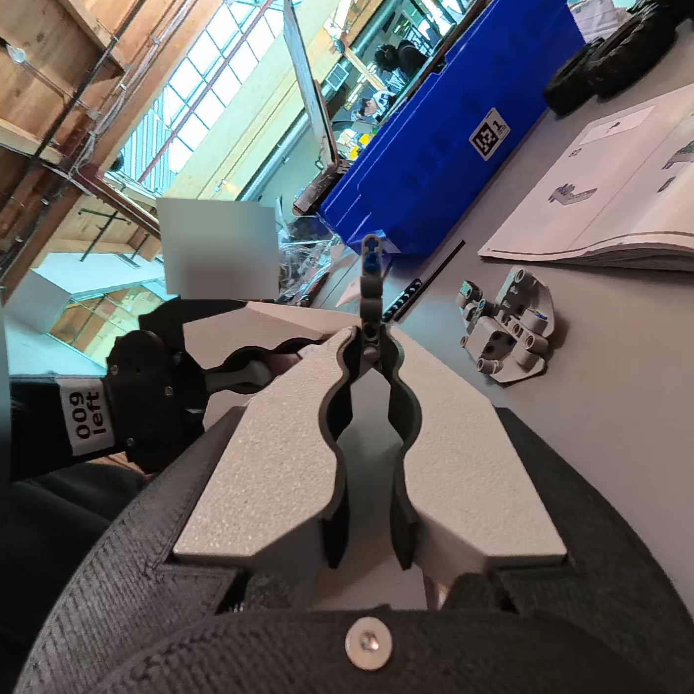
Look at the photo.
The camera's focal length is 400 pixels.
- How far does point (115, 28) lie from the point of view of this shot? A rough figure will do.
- about 450 centimeters
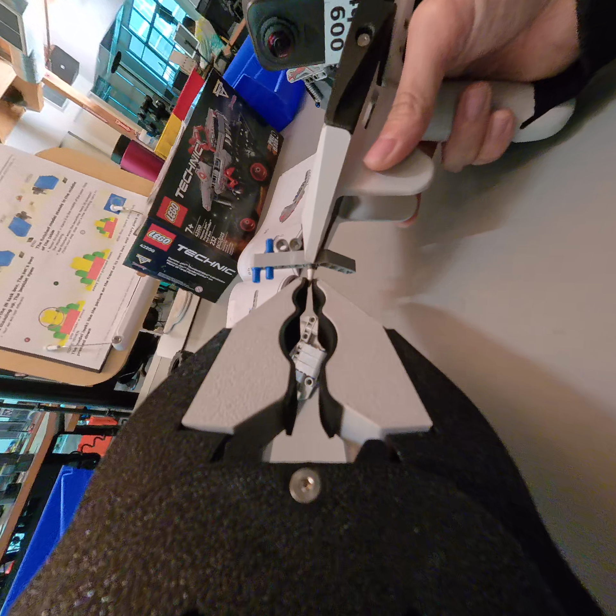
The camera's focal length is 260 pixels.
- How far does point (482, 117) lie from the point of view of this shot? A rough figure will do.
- about 13 centimeters
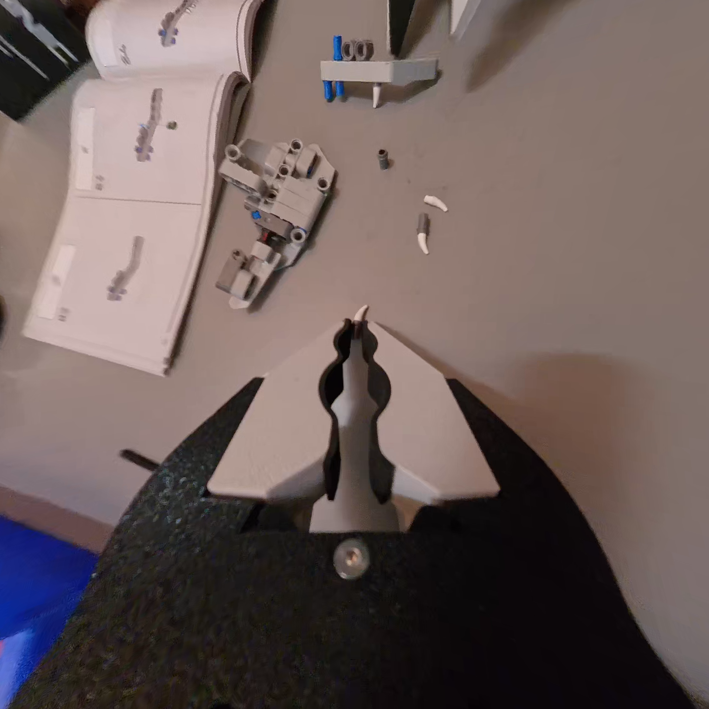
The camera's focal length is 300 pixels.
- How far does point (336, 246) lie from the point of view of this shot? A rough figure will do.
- about 17 centimeters
